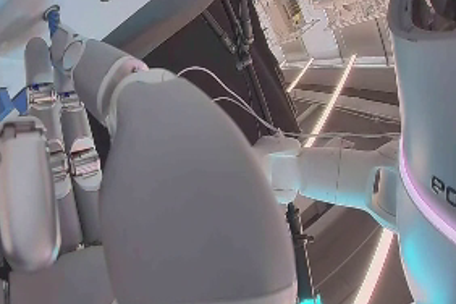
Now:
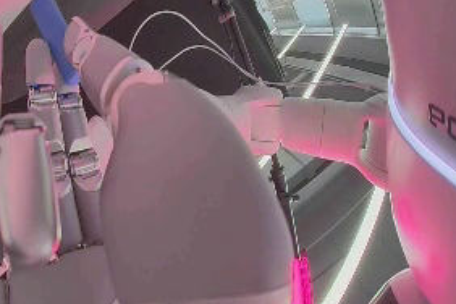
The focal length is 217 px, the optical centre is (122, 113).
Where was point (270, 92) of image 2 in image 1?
[289, 143]
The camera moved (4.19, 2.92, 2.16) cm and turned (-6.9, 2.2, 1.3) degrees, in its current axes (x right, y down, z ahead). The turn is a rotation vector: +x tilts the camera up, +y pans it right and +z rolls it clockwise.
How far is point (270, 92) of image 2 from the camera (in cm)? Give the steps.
Match in image 1: (289, 143)
Lens distortion: too large to triangulate
Depth by eye ≈ 37.6 cm
